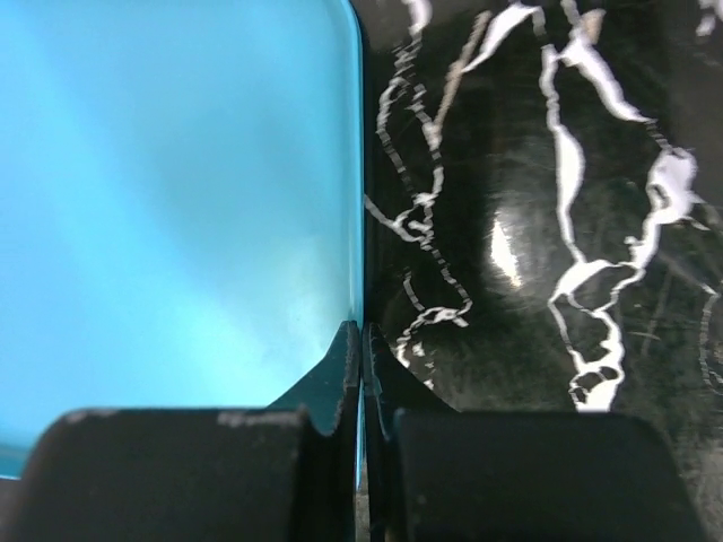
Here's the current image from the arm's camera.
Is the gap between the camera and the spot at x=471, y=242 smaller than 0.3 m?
Yes
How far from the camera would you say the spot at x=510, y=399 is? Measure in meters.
0.151 m
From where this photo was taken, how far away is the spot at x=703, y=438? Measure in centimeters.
14.5 cm
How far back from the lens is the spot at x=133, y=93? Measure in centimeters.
13.6 cm
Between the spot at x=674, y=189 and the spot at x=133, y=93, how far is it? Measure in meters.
0.162 m
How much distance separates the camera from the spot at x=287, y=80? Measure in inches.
5.1 in
